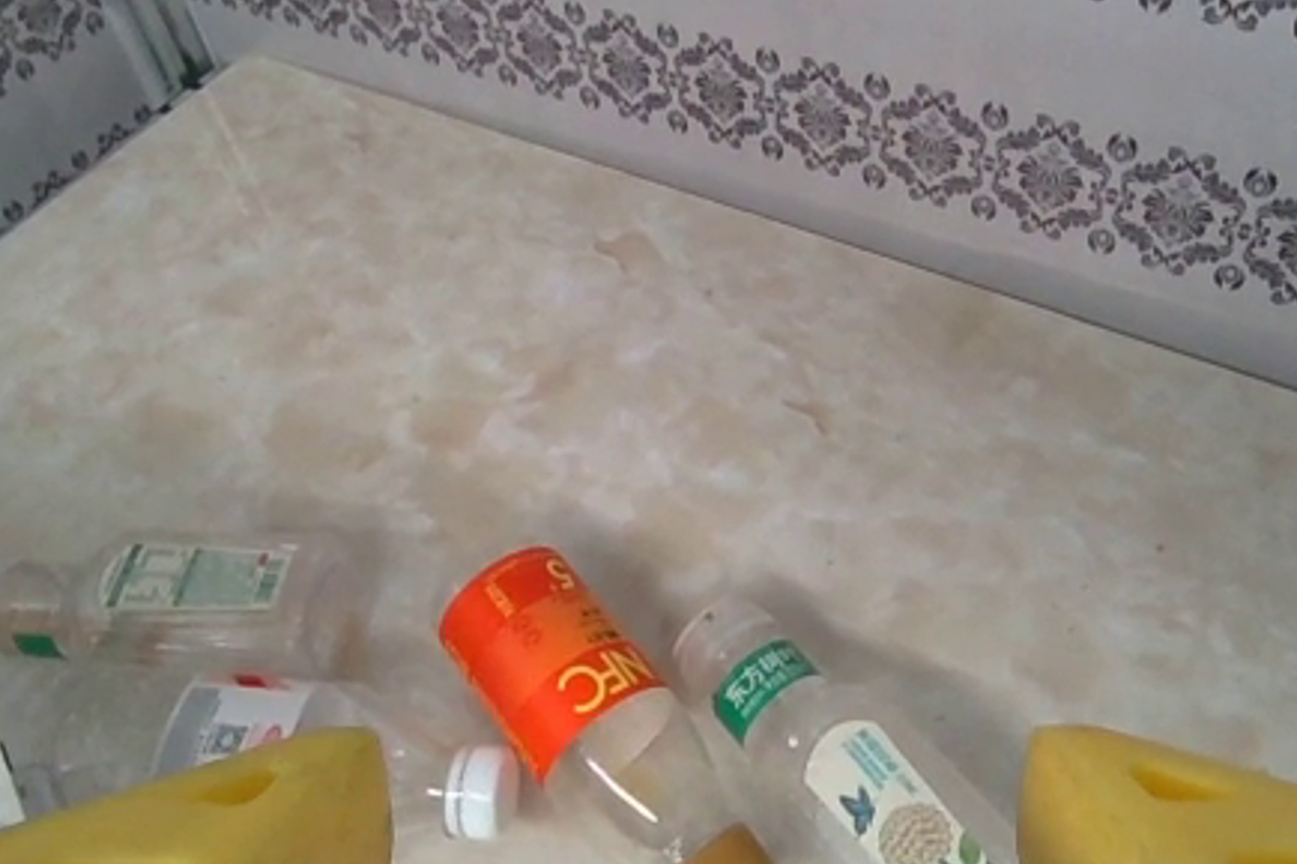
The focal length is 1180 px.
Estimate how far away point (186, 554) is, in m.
0.47
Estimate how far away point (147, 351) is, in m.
0.64
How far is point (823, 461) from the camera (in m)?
0.55
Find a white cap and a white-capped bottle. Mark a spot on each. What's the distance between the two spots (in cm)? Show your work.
White cap: pixel (479, 784), depth ≈ 41.1 cm
White-capped bottle: pixel (912, 844), depth ≈ 37.2 cm
Difference across the image ≈ 14.5 cm
Depth difference = 41.1 − 37.2 = 3.9 cm
Total distance = √(difference across the image² + depth difference²) = √(14.5² + 3.9²) = 15.0 cm
